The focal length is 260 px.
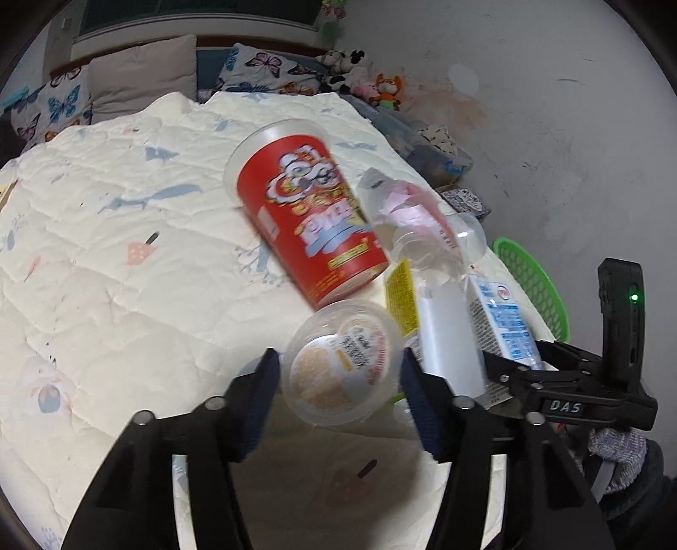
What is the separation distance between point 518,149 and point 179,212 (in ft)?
3.903

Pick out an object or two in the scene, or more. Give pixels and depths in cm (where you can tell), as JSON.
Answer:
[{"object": "milk carton", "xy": [503, 321], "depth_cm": 17.4}, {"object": "red printed plastic cup", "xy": [304, 220], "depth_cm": 14.3}, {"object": "cream quilted bed cover", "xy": [105, 275]}, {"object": "small clear plastic cup", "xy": [340, 372]}]

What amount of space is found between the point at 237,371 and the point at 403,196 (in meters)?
0.186

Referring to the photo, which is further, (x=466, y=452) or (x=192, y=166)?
(x=192, y=166)

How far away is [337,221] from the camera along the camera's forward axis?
14.3 cm

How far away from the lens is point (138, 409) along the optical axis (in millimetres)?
99

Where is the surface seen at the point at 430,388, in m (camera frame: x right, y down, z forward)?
(0.034, 0.036, 0.085)

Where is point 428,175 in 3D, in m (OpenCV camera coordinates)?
(0.371, -0.457, 0.939)

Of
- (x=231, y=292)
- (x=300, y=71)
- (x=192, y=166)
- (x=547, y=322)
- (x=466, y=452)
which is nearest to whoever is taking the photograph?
(x=466, y=452)

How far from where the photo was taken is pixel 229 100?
339 mm

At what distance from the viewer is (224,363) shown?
134mm

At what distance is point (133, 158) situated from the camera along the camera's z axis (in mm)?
201

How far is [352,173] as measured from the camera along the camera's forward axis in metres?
0.311

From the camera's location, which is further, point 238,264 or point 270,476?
point 238,264

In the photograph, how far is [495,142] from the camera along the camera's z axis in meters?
0.849

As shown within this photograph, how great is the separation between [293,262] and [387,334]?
70mm

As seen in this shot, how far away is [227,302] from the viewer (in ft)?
0.512

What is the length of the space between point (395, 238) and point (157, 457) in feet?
0.690
